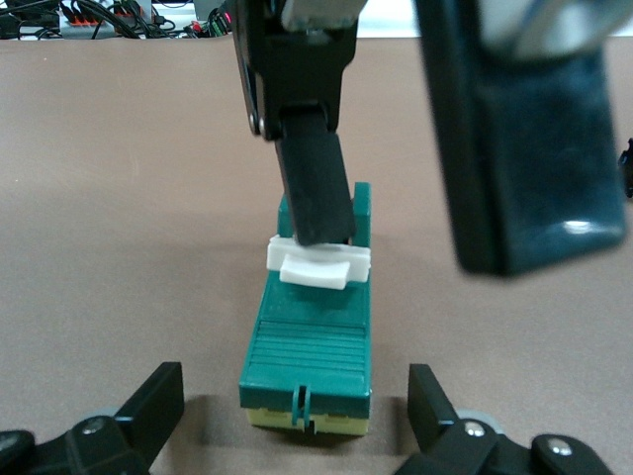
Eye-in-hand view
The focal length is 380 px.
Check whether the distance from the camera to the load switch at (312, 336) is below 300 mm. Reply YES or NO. YES
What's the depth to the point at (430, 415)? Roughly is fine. 119 mm
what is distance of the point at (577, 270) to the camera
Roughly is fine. 204 mm
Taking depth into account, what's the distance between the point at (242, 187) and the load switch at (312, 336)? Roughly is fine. 163 mm
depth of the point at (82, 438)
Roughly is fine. 101 mm
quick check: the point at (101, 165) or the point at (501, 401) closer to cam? The point at (501, 401)
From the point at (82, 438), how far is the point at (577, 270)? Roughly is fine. 229 mm
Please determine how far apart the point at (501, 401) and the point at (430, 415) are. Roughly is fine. 47 mm
